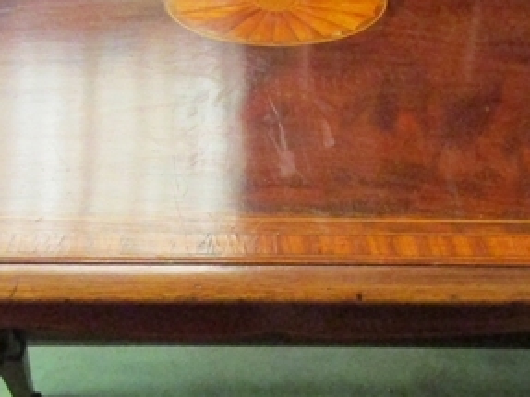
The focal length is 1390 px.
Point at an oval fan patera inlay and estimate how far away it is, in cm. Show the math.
Pixel: (276, 2)
Opposite edges: (167, 2), (386, 2)
Apparent size = 386 − 167 = 219 px
Actual size ≈ 15.5 cm
Depth = focal length × actual size / apparent size = 1390 × 15.5 / 219 = 98.4 cm
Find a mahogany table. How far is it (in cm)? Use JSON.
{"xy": [274, 137], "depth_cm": 88.6}
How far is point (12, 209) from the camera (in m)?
0.843
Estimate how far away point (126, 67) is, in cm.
93.4
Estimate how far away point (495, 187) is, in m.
0.853
